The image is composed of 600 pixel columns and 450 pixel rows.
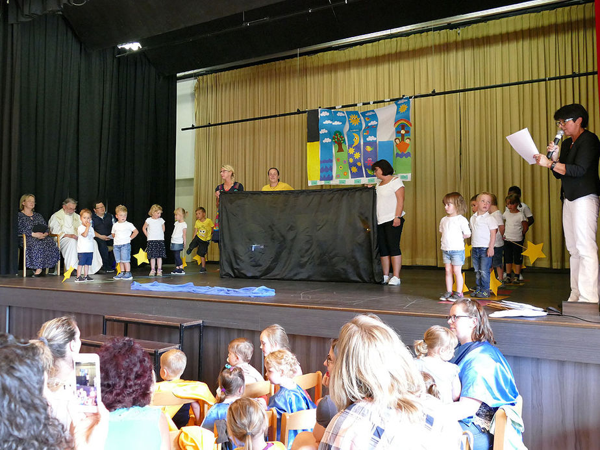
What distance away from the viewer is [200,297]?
447cm

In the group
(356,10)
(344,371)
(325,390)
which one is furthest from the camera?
(356,10)

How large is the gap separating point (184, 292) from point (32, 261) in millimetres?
3433

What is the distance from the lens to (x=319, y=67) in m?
9.99

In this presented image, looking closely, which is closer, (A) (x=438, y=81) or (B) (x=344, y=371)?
(B) (x=344, y=371)

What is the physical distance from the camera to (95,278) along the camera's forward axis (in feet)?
22.3

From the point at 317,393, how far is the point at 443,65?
7536 millimetres

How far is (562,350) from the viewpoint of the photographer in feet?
9.48

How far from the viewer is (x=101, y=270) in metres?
8.22

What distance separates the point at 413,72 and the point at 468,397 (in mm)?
7786

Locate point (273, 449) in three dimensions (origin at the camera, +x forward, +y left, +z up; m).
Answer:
(1.74, 0.09, -0.78)

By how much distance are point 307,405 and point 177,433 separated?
0.64 metres

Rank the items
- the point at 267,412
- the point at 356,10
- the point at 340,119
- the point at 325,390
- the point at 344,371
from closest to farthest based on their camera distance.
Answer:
the point at 344,371 → the point at 267,412 → the point at 325,390 → the point at 356,10 → the point at 340,119

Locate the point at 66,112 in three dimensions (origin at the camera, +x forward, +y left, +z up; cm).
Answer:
(830, 388, 188)

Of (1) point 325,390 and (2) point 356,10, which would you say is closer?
(1) point 325,390

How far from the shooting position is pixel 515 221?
20.7ft

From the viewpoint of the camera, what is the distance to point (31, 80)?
25.4 ft

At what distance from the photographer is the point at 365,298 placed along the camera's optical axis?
4320 mm

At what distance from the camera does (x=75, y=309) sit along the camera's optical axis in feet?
16.5

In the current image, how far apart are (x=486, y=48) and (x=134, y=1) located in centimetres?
571

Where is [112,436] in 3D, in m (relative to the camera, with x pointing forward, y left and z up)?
(1.58, 0.59, -0.67)

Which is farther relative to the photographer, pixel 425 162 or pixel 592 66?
pixel 425 162

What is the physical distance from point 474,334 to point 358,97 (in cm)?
766
